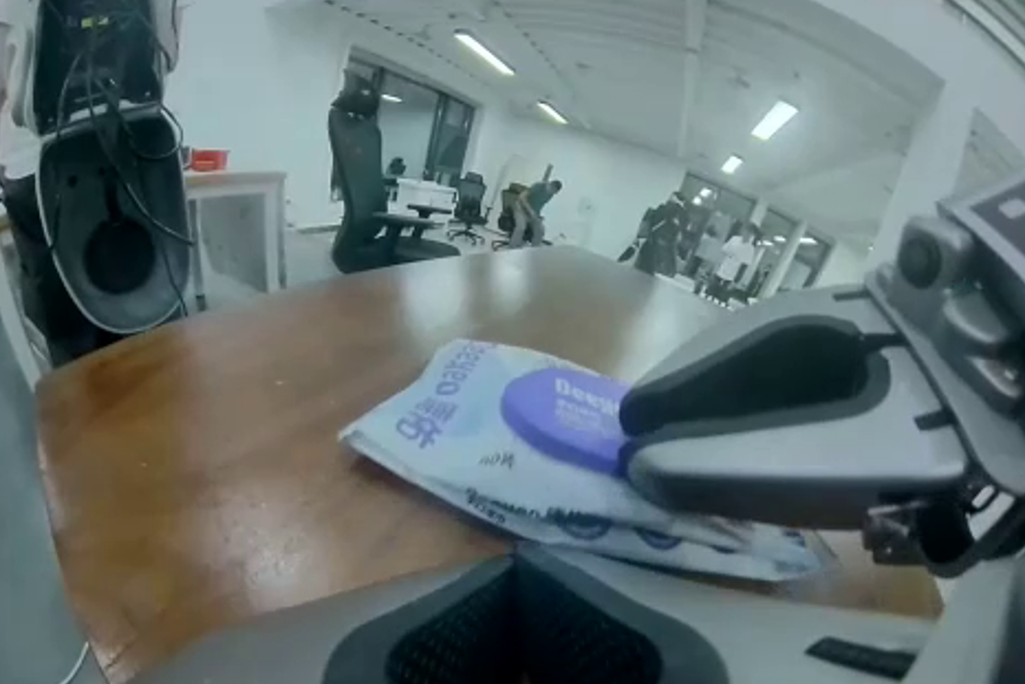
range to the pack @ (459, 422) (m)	0.130
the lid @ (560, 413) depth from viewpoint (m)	0.128
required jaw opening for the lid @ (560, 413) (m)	0.048
